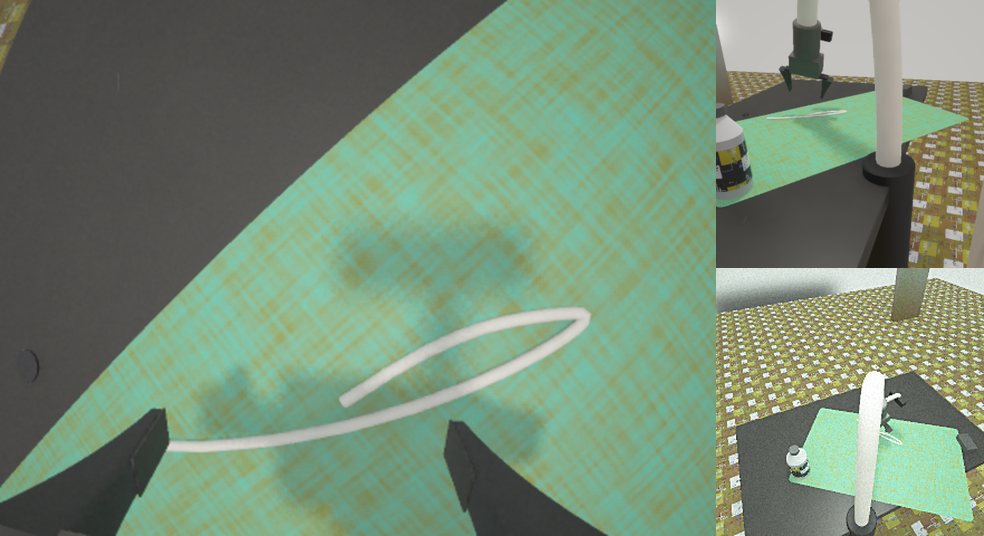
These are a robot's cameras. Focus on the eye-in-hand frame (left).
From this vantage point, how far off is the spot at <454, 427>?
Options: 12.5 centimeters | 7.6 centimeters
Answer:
12.5 centimeters
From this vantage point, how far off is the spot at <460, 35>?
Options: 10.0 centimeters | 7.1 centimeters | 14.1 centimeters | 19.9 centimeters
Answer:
19.9 centimeters
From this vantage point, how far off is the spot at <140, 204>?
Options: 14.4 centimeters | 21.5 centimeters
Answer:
21.5 centimeters
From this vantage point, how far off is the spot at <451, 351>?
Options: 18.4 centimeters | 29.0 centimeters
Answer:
18.4 centimeters
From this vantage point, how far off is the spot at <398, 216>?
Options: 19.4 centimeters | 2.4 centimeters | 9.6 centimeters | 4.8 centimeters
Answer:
19.4 centimeters
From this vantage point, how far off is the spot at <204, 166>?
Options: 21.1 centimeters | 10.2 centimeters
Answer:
21.1 centimeters
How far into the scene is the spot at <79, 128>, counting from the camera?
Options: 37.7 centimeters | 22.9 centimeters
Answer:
22.9 centimeters
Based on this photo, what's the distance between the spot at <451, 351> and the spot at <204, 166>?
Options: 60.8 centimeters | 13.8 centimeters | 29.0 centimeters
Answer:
13.8 centimeters
